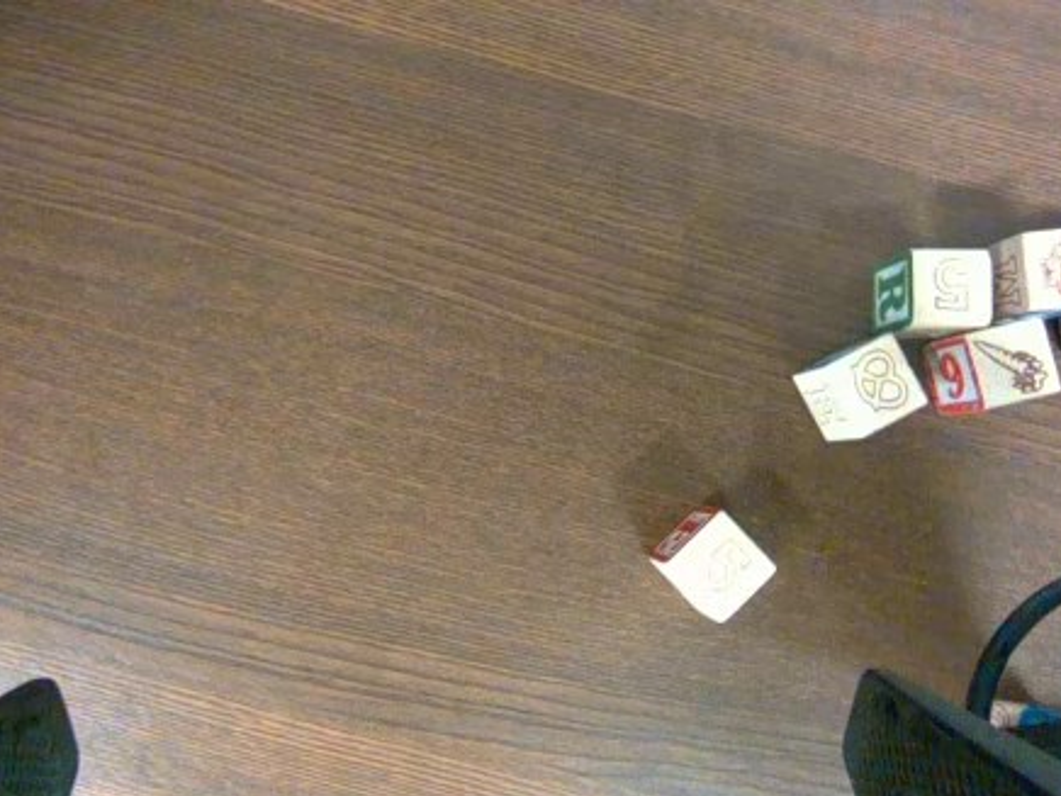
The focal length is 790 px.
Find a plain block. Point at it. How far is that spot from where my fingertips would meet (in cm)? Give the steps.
Where the fingertips would meet: at (459, 720), depth ~ 9.5 cm
Plain block: at (711, 558), depth ~ 29.2 cm
Ahead = object depth - fingertip depth = 29.2 - 9.5 = 19.7 cm
Right of the fingertips ~ 9.1 cm
Down from the fingertips ~ 1.0 cm
Total distance = sqrt(ahead**2 + right**2 + down**2) = sqrt(19.7**2 + 9.1**2 + 1.0**2) = 21.7 cm
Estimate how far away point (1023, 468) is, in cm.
32.7
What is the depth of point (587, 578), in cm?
32.0
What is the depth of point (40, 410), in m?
0.32
